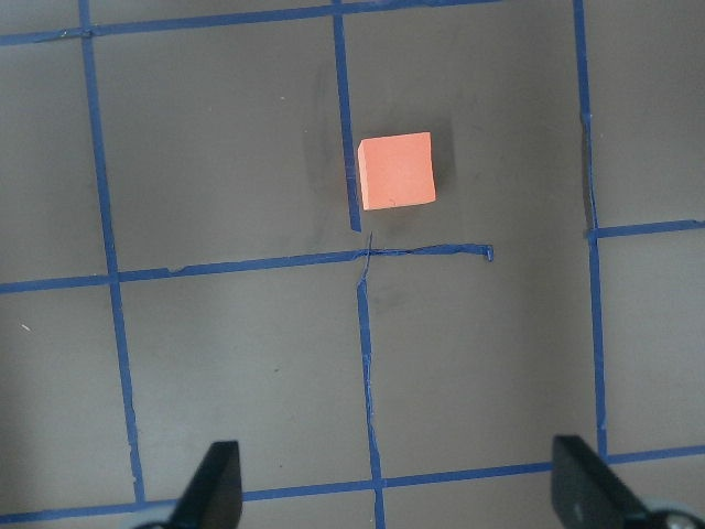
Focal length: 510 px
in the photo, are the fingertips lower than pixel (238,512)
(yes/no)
No.
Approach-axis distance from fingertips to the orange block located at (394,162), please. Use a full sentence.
Along where the gripper points, the separation between its tips and the orange block located at (394,162) is 0.305 meters.
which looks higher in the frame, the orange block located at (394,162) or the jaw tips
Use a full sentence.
In the frame, the orange block located at (394,162) appears higher than the jaw tips.
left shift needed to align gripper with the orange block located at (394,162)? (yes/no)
No.
